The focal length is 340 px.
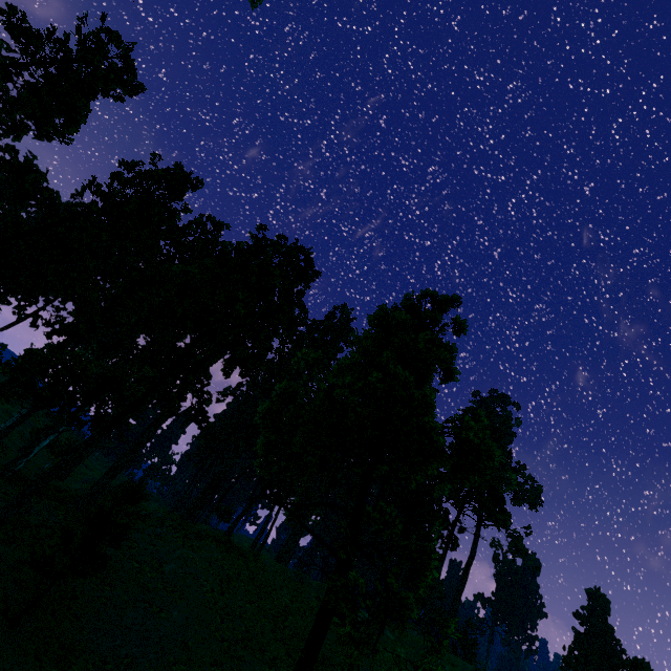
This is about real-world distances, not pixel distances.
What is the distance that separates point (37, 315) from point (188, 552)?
143ft

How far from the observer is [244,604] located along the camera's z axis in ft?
78.0

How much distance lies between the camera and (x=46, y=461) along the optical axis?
51.0m

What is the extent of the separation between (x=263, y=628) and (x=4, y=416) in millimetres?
57675

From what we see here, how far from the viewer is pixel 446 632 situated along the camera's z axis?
737 cm

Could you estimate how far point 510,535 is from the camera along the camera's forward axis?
215 ft

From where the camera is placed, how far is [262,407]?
39.7 feet

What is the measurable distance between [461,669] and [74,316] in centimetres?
4965

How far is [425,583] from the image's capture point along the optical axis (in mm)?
8844

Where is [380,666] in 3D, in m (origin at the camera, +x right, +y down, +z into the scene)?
(3.58, 26.56, 26.94)

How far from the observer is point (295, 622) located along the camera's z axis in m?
26.5

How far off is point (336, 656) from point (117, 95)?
54760 millimetres

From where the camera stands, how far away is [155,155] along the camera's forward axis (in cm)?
3297

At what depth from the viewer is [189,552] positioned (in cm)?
2425

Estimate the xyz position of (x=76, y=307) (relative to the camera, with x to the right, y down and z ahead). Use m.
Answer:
(-25.35, -2.71, 32.78)

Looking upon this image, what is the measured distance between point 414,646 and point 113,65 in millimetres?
62495

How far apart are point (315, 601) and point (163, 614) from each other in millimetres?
16019

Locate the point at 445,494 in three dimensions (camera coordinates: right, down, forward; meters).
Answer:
(4.03, 5.84, 12.34)
